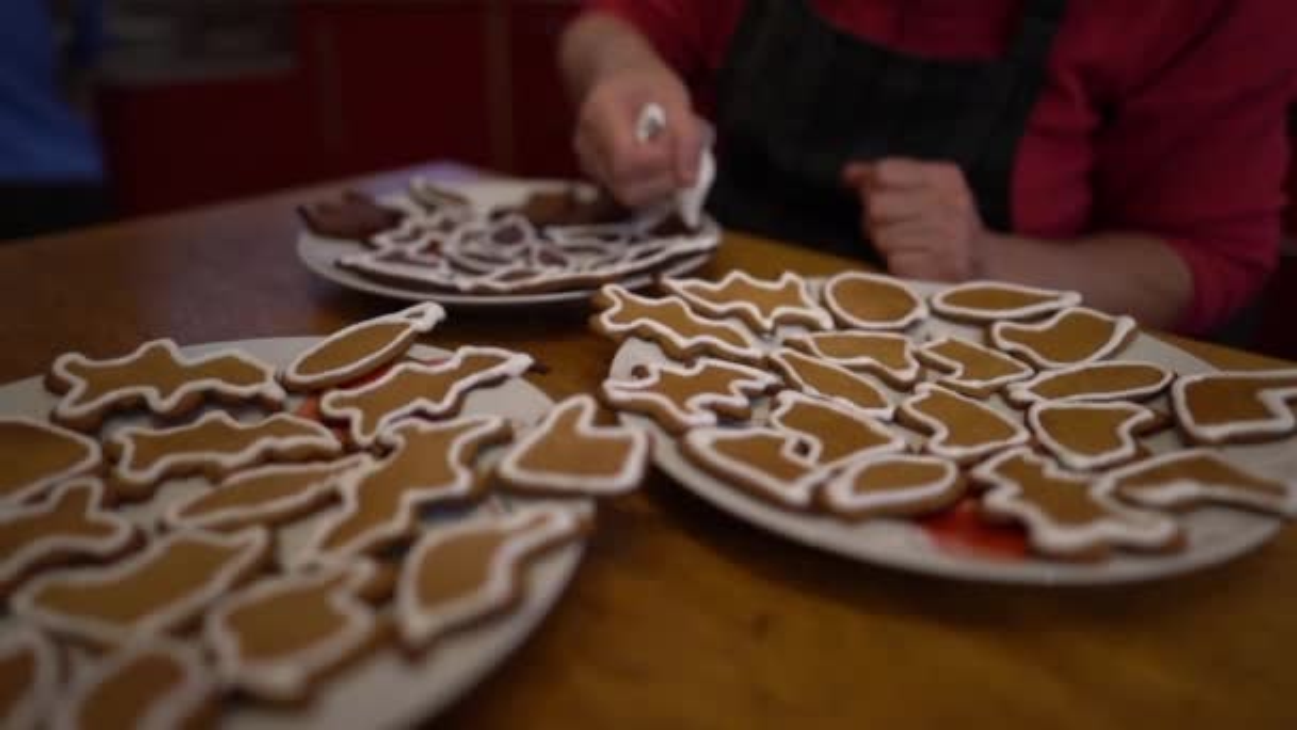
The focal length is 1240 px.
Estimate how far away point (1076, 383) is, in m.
0.59
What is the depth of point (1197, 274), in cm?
81.6
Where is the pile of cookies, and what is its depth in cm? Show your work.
Location: (502, 240)
Edges: (306, 223), (715, 244)
Span in pixels = √((715 − 306)² + (244 − 223)²) = 410 px
Physical span ≈ 25.2 cm
Distance = focal length × physical span / span in pixels = 1240 × 25.2 / 410 = 76.2 cm
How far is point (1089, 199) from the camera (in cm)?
85.8
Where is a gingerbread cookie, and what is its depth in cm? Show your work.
Location: (141, 588)
Edges: (18, 615), (267, 553)
Span in pixels = √((267 − 18)² + (615 − 553)²) = 257 px
Physical span ≈ 9.2 cm
Distance = focal length × physical span / span in pixels = 1240 × 9.2 / 257 = 44.4 cm
